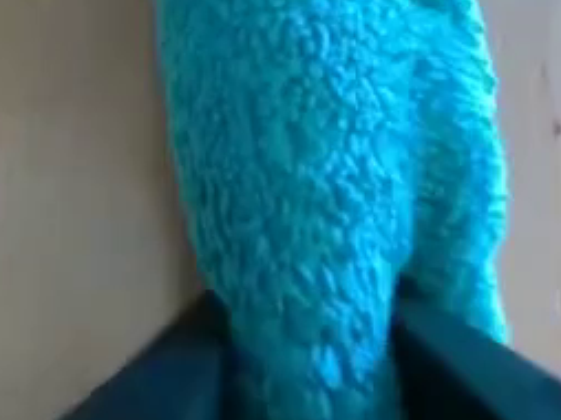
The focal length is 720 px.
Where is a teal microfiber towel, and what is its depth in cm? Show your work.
Location: (323, 45)
Endpoints: (185, 199), (503, 158)
Span in pixels = sqrt((503 - 185)^2 + (199 - 158)^2) = 321 px
Actual span: about 4.1 cm
Depth = focal length * actual span / span in pixels = 720 * 4.1 / 321 = 9.2 cm
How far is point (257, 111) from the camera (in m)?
0.087
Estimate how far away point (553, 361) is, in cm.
9.8
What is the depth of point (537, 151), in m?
0.109
